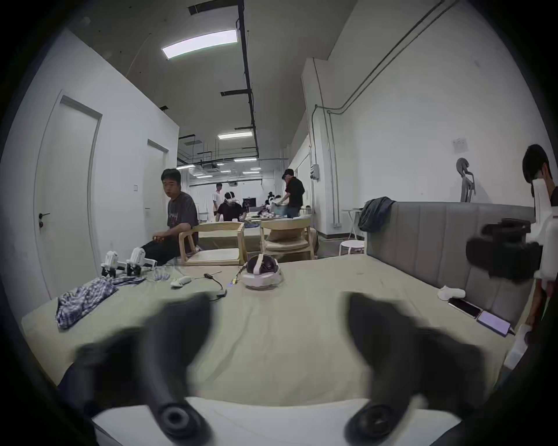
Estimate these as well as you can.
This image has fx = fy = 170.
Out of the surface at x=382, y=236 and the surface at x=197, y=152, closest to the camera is the surface at x=382, y=236.
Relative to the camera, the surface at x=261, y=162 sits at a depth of seven hundred thirty-one centimetres.
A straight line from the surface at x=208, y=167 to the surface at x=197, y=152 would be one hundred fifty centimetres long.
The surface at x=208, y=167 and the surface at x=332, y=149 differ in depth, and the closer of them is the surface at x=332, y=149.
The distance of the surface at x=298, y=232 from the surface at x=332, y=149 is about two hundred seventy-five centimetres.
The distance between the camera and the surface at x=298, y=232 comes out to one hundred eighty-seven centimetres.
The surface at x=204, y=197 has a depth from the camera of six hundred seventy-four centimetres.
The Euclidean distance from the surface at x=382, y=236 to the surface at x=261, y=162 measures seven hundred nineteen centimetres.
